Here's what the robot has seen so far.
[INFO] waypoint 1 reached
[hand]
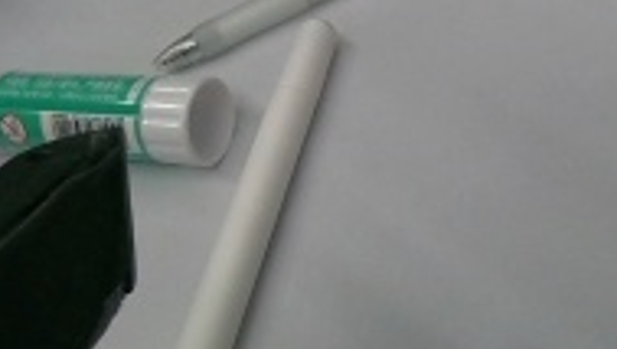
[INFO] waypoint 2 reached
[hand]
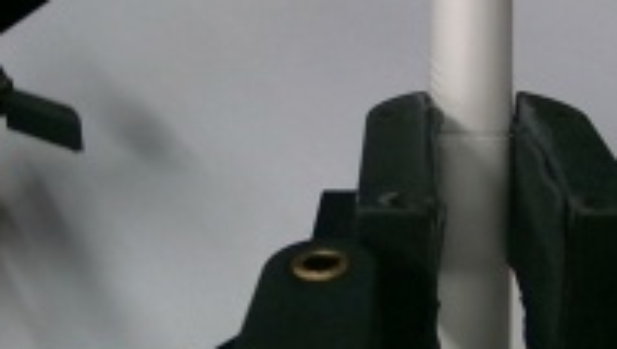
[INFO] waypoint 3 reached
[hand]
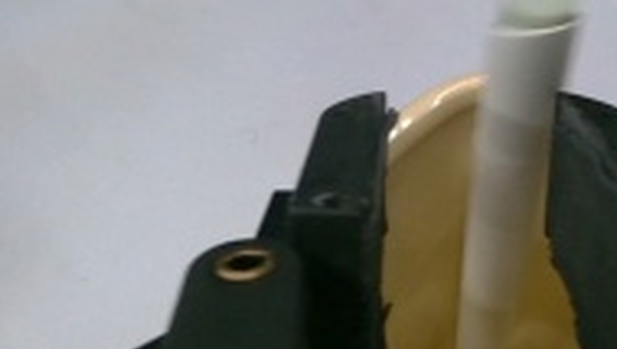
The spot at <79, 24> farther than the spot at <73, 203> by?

12 centimetres

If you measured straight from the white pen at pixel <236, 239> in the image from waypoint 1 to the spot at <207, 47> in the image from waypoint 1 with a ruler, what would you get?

8 centimetres

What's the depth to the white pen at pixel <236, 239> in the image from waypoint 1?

18 centimetres

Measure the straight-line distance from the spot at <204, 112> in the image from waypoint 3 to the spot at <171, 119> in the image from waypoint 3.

2 centimetres

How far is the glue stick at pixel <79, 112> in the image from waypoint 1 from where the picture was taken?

21 centimetres

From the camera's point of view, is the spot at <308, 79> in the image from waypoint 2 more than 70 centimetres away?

no

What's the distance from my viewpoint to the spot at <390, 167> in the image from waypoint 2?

8 centimetres

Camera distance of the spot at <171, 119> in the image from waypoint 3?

36 centimetres

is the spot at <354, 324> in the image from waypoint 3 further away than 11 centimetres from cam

no

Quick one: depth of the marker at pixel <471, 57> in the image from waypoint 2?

8 centimetres

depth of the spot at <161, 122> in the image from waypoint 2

44 centimetres

